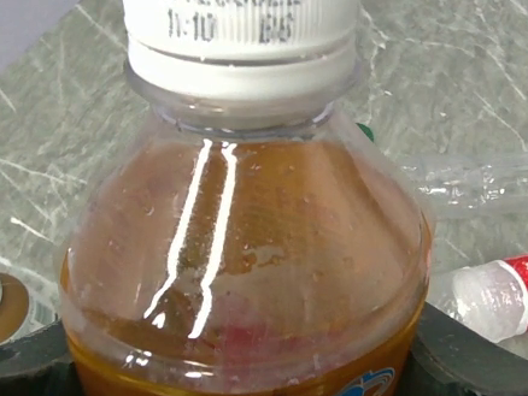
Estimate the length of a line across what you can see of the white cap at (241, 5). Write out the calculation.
True size ≈ 2.7 cm
Edge pixels: (124, 5), (357, 5)
Apparent size = 357 − 124 = 233 px
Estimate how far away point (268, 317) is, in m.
0.061
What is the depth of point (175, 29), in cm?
5.7
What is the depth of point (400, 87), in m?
0.606
